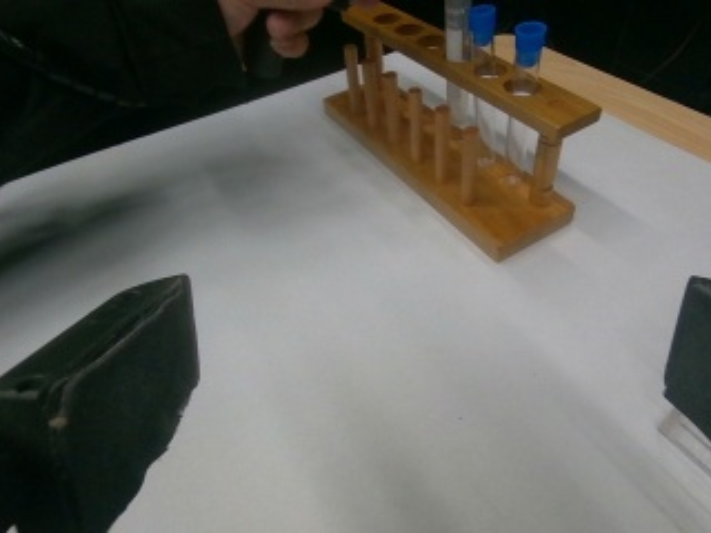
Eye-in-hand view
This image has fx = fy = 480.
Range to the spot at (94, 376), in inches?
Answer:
2.5 in
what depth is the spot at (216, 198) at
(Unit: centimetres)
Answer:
38.0 cm
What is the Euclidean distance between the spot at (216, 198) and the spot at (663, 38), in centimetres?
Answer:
140.8 cm
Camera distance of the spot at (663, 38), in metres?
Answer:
1.258 m
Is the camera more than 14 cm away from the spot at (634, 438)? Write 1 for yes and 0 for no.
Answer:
1
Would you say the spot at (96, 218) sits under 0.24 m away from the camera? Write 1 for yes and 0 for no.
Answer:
0
